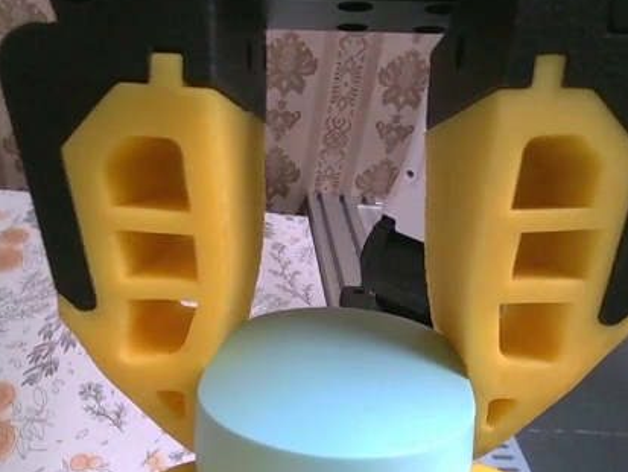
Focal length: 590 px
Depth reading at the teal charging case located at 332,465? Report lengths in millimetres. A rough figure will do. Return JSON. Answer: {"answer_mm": 64}
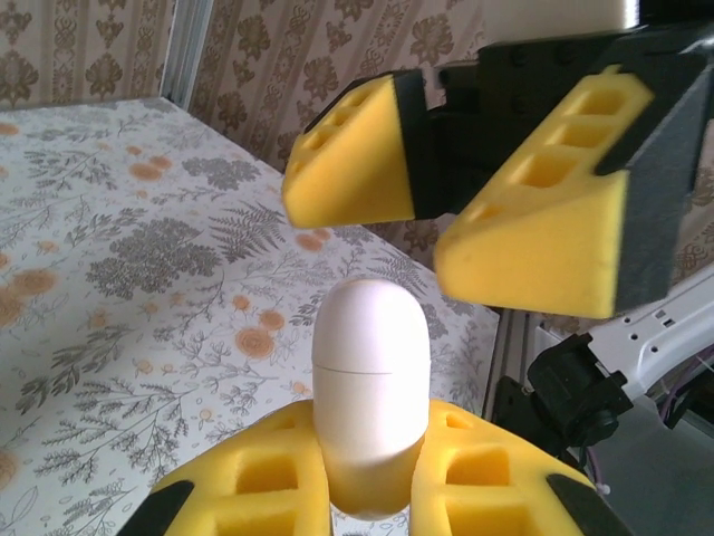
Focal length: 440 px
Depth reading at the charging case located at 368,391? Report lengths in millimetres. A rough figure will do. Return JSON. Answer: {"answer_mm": 69}
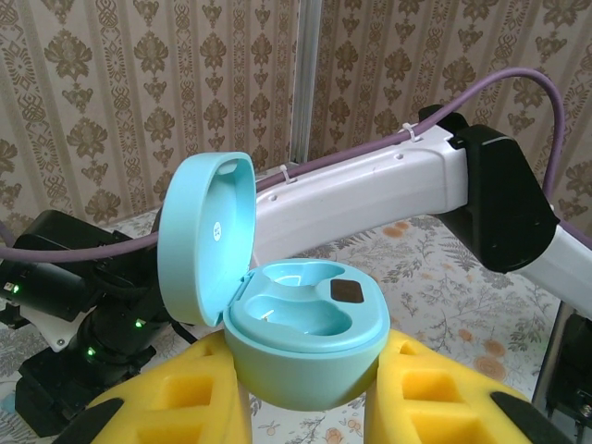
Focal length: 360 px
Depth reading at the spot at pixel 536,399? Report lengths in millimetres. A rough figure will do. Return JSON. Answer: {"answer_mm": 432}
